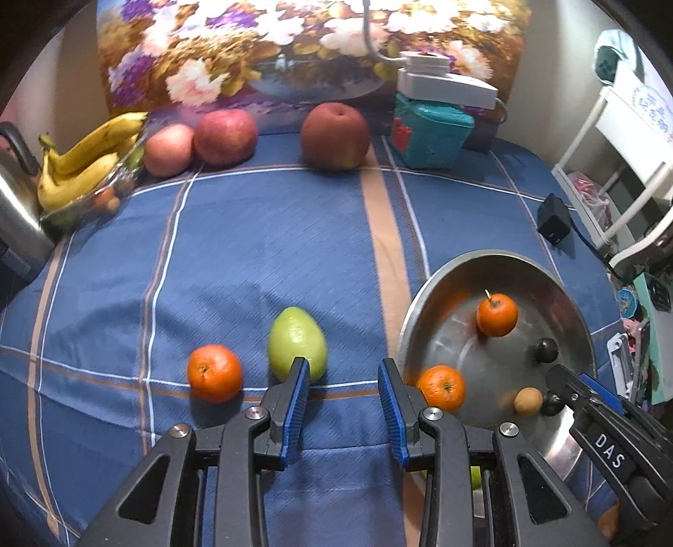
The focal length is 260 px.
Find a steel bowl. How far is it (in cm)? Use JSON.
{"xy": [440, 333], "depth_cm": 19.5}
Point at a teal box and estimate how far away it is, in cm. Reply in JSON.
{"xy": [431, 131], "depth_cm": 22.7}
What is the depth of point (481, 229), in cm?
24.6
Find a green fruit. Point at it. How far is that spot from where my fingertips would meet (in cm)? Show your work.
Where the fingertips would meet: at (340, 363), depth ≈ 13.1 cm
Green fruit: at (295, 335), depth ≈ 15.3 cm
Forward = object depth - fingertip depth = 15.3 - 13.1 = 2.2 cm
Right of the fingertips ≈ -2.7 cm
Down from the fingertips ≈ -1.1 cm
Distance = sqrt(forward^2 + right^2 + down^2) = sqrt(2.2^2 + (-2.7)^2 + (-1.1)^2) = 3.7 cm
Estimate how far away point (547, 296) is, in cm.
19.9
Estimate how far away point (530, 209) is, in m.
0.28
